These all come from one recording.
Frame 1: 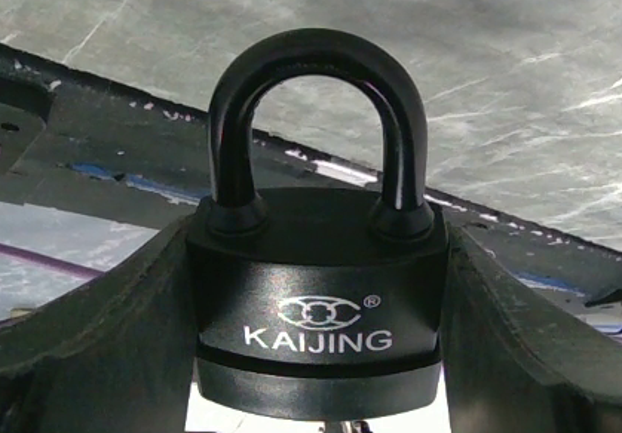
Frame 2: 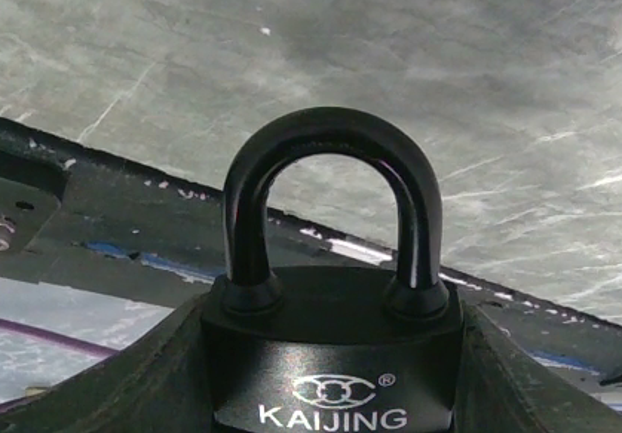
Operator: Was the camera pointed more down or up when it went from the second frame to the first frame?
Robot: Down.
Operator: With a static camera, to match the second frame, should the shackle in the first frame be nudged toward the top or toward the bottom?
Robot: Toward the bottom.
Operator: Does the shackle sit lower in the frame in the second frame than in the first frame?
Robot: Yes.
